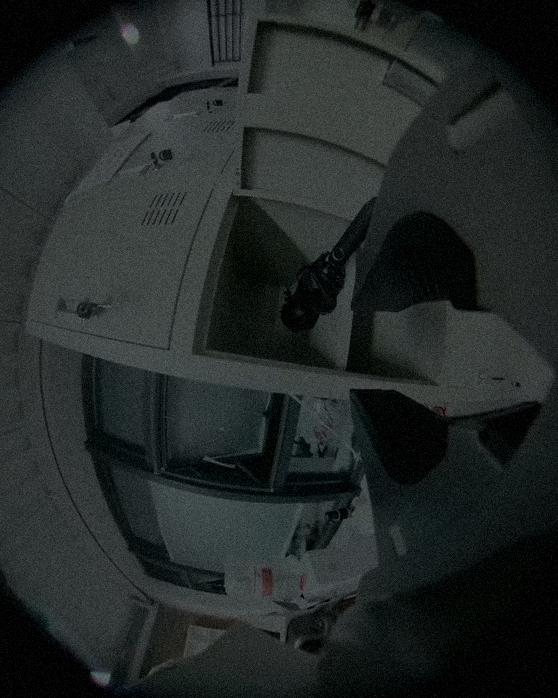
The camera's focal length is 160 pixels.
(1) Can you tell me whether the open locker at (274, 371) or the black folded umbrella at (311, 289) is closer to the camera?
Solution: Of the open locker at (274, 371) and the black folded umbrella at (311, 289), the lower depth value goes to the open locker.
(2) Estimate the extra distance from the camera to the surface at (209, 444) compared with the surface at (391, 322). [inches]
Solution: The extra depth of the surface at (209, 444) over the surface at (391, 322) is 25.6 inches.
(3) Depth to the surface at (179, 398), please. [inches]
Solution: The surface at (179, 398) lies at roughly 35.8 inches from the camera.
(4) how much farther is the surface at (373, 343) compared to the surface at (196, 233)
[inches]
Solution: The surface at (373, 343) is more remote from the camera than the surface at (196, 233) by 10.8 inches.
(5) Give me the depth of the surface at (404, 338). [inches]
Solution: The z-distance from the camera to the surface at (404, 338) is 13.4 inches.
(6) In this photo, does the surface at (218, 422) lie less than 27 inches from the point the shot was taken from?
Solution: no
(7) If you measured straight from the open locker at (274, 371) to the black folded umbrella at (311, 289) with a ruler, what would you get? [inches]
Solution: Taking depth into account, the open locker at (274, 371) and the black folded umbrella at (311, 289) are 6.6 inches apart.
